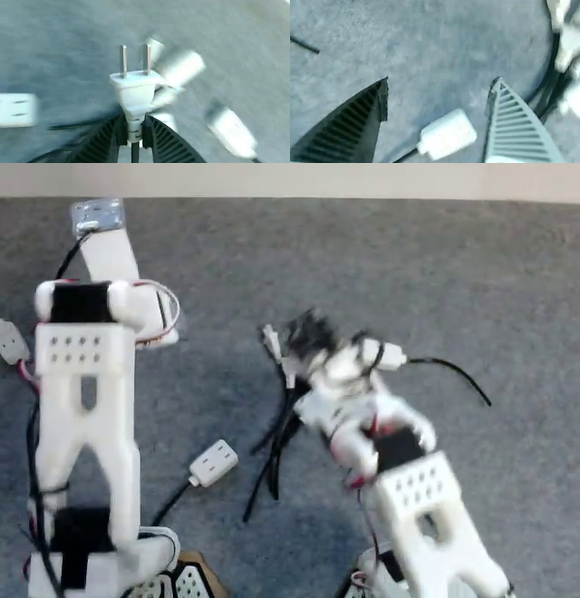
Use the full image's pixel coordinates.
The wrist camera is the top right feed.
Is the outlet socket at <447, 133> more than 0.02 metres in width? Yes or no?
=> Yes.
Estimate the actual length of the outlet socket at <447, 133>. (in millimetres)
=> 60 millimetres.
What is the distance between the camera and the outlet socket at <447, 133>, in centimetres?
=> 25.0 centimetres.
